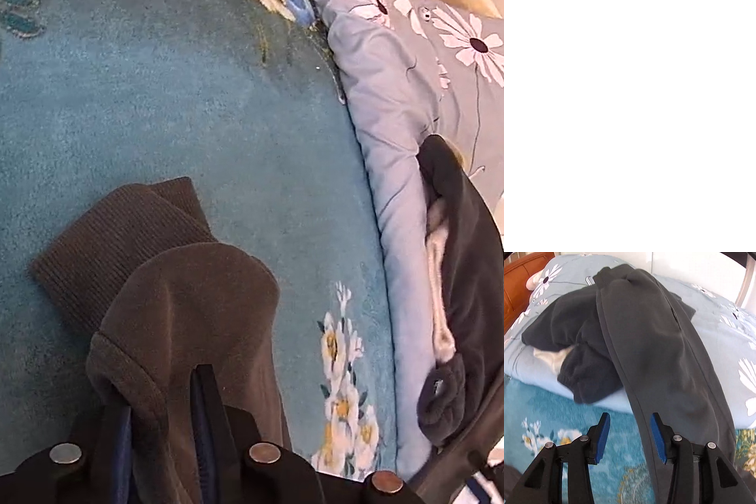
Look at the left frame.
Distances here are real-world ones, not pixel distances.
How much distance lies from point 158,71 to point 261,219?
0.381ft

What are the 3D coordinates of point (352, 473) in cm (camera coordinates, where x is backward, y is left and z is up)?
(-36.6, -11.6, -22.4)

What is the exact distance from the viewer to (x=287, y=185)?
0.306 m

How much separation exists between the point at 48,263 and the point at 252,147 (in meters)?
0.173

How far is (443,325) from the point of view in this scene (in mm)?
475

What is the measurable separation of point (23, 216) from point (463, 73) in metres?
0.906

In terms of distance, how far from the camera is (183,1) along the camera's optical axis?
0.240 meters

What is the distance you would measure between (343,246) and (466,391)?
1.003 feet

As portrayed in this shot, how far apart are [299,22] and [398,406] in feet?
1.556

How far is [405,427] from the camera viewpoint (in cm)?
46.9

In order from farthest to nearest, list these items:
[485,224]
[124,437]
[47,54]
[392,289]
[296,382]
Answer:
[485,224] > [392,289] > [296,382] > [47,54] > [124,437]

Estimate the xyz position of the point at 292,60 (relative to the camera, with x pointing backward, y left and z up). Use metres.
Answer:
(-0.356, -0.047, 0.183)

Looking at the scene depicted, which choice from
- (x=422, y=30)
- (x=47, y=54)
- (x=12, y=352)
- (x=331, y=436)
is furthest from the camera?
(x=422, y=30)

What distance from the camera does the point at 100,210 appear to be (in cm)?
15.4

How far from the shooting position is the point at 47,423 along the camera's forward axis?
130 mm

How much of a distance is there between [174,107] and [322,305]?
200 mm

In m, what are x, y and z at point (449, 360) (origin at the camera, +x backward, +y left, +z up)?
(-0.463, -0.263, -0.133)

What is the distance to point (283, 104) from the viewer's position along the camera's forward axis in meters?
0.322

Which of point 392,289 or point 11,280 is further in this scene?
point 392,289

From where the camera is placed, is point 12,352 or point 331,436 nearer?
point 12,352

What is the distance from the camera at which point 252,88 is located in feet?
0.941

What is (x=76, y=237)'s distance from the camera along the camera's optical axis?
147mm

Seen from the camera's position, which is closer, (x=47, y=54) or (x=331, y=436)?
(x=47, y=54)
